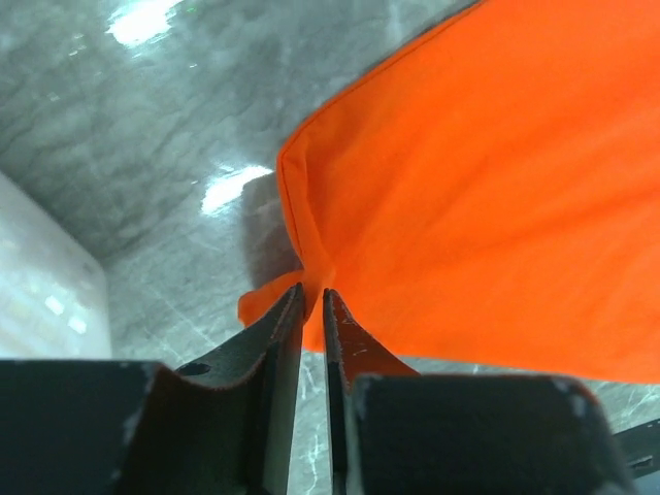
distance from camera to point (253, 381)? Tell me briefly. Seen from the camera, point (253, 381) lies at a depth of 2.6 in.
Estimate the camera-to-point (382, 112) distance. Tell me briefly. From the lens, point (382, 112) is about 7.1 in away.
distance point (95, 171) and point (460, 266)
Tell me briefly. Between point (95, 171) and point (460, 266), the distance is 7.7 in.
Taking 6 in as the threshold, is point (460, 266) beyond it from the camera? yes
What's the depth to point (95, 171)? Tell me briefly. From where the picture was taken, point (95, 171) is about 6.9 in away.
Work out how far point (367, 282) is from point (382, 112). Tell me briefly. Measured point to point, point (367, 282) and point (382, 112) are 3.6 in apart.
